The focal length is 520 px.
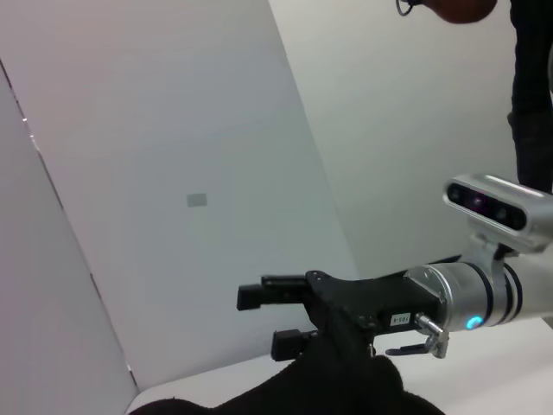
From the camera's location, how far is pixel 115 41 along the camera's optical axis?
782mm

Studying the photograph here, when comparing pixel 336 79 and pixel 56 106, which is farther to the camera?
pixel 336 79

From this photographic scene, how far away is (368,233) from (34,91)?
2144 mm

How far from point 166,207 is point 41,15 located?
33.2cm

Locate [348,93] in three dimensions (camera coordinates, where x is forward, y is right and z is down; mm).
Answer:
(2481, 366, -548)

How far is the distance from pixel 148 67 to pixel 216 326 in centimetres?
41.9

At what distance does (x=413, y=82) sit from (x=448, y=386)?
209.6 cm

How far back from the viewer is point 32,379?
2.056ft

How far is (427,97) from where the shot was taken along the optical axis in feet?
8.16

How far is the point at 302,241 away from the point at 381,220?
193.9 cm

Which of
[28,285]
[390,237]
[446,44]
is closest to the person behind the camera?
[28,285]

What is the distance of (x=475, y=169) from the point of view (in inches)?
102.66

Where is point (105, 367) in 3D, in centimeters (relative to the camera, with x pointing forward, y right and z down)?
(80.7, -25.1, 24.0)

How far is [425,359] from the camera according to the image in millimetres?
651

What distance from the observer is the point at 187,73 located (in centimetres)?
78.9

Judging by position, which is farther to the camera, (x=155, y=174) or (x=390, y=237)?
(x=390, y=237)

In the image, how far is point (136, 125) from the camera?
804 millimetres

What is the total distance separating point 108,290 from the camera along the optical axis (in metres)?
0.85

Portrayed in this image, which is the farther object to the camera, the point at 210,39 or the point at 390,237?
the point at 390,237

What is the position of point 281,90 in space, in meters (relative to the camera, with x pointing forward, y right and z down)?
(0.792, 0.016, -0.180)

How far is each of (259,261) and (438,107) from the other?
193.5 centimetres

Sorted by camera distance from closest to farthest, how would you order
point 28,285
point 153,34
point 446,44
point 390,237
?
point 28,285
point 153,34
point 446,44
point 390,237

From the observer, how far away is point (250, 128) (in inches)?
31.60
